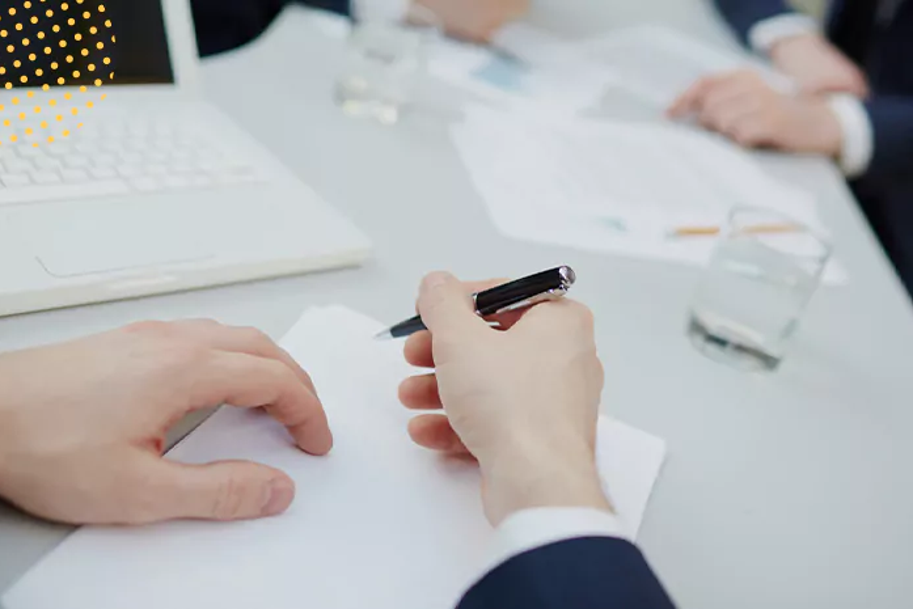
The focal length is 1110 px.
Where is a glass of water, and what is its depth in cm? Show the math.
Location: (756, 288)
Opposite edges: (722, 362), (789, 218)
Apparent size = √((789 - 722)² + (362 - 218)²) = 159 px
True size ≈ 11.3 cm
Distance from the camera = focal length · true size / apparent size = 1110 · 11.3 / 159 = 78.9 cm
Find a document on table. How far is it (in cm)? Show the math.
Location: (616, 185)
Opposite edges: (463, 161), (816, 212)
Apparent size = √((816 - 463)² + (212 - 161)²) = 357 px
True size ≈ 30.1 cm
Distance from the camera = focal length · true size / apparent size = 1110 · 30.1 / 357 = 93.6 cm
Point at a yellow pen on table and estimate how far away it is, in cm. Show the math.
Location: (743, 229)
Opposite edges: (668, 232), (801, 228)
Apparent size = √((801 - 668)² + (232 - 228)²) = 133 px
True size ≈ 10.4 cm
Distance from the camera = focal length · true size / apparent size = 1110 · 10.4 / 133 = 86.8 cm
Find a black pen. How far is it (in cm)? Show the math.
Location: (503, 297)
Opposite edges: (375, 337), (577, 276)
Apparent size = √((577 - 375)² + (337 - 276)²) = 211 px
True size ≈ 11.8 cm
Distance from the camera = focal length · true size / apparent size = 1110 · 11.8 / 211 = 62.1 cm
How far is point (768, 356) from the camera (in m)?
0.75
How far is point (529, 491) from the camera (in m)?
0.55
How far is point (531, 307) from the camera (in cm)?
63.1
